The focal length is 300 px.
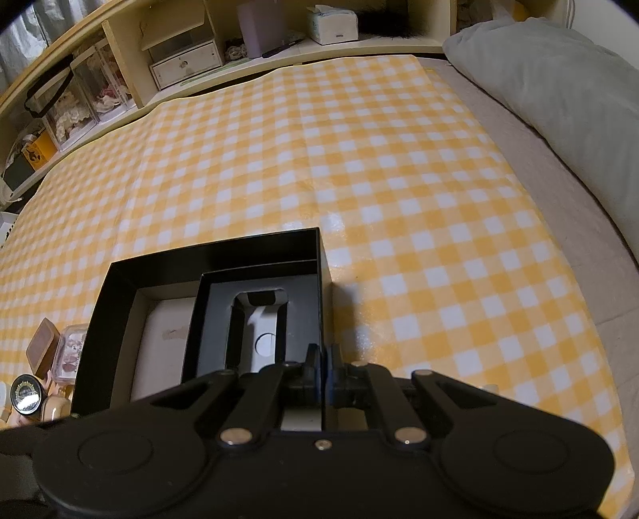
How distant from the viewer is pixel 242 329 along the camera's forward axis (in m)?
0.197

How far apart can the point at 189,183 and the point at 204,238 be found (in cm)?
11.2

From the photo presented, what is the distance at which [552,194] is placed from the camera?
276 mm

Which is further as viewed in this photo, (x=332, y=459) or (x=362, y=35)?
(x=362, y=35)

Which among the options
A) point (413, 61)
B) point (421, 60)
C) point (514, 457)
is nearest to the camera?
point (514, 457)

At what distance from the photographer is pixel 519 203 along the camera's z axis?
264 millimetres

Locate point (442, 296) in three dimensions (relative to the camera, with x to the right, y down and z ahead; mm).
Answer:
(95, 16, 231)

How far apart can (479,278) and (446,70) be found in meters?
0.466

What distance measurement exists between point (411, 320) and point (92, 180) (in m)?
0.582

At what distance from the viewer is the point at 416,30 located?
0.529 metres

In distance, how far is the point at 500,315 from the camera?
0.700 feet

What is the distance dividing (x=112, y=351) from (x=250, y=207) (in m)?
0.205

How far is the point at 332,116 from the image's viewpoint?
0.378 m

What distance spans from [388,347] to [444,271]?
0.083 meters

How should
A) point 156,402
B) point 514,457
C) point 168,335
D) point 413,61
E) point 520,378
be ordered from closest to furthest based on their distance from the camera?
1. point 514,457
2. point 156,402
3. point 520,378
4. point 168,335
5. point 413,61

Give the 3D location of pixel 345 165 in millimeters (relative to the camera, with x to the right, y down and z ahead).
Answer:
(21, -127, 325)

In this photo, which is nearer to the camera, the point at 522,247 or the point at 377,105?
the point at 522,247

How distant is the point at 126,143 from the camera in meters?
0.448

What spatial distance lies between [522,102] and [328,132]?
0.299 m

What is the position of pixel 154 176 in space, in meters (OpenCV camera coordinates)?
(-0.259, -0.151, 0.377)

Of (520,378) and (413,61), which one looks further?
(413,61)

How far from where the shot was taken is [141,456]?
4.3 cm

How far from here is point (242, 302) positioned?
20.0 centimetres
